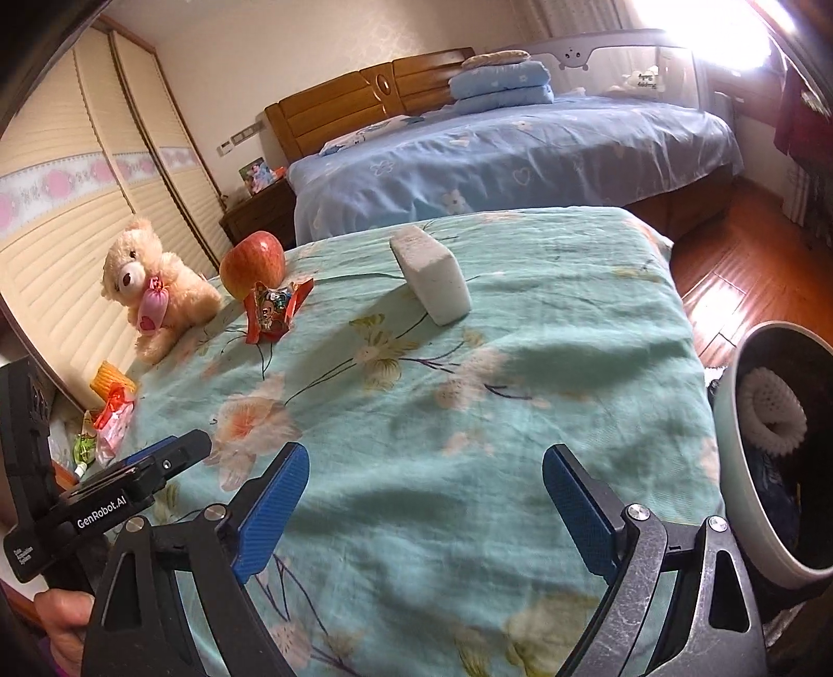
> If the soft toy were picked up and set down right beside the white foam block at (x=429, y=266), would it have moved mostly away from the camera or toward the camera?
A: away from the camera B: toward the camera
B
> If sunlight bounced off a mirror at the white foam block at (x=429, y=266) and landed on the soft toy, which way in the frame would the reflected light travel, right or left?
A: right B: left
B
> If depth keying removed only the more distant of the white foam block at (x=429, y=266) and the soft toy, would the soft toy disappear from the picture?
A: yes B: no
A
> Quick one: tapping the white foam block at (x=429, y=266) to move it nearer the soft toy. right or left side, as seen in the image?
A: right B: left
A
